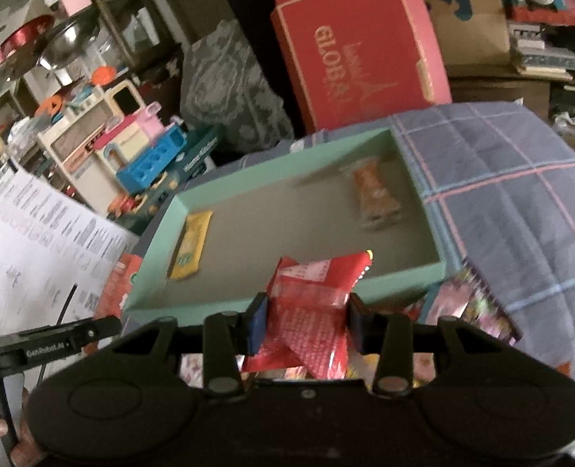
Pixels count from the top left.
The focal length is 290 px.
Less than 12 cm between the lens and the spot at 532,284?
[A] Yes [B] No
B
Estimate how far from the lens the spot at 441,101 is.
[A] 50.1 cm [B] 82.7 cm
A
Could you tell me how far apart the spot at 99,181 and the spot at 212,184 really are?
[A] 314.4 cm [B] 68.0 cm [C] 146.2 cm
B
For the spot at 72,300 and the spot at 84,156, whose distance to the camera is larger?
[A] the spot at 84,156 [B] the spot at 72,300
A
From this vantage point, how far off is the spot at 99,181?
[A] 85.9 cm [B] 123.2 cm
A
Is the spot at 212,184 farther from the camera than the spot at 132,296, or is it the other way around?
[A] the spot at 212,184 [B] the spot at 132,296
A
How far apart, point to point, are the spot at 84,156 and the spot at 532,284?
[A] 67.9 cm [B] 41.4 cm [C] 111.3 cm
C
